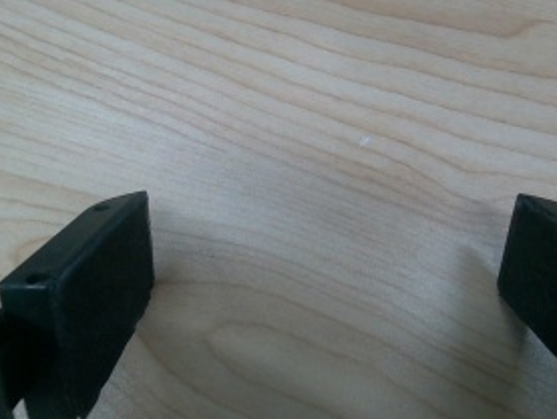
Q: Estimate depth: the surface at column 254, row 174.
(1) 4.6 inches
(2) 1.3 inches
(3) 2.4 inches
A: (1) 4.6 inches
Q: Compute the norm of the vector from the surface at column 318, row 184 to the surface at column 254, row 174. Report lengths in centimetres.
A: 1.7 centimetres
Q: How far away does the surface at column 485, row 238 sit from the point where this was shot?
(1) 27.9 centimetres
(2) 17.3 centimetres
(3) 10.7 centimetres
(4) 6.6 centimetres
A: (3) 10.7 centimetres
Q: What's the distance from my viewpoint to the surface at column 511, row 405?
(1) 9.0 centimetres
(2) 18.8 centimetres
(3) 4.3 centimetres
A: (1) 9.0 centimetres
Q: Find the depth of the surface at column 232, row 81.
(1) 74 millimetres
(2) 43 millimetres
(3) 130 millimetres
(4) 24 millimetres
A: (3) 130 millimetres
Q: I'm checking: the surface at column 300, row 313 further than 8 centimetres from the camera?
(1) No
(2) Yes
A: (2) Yes
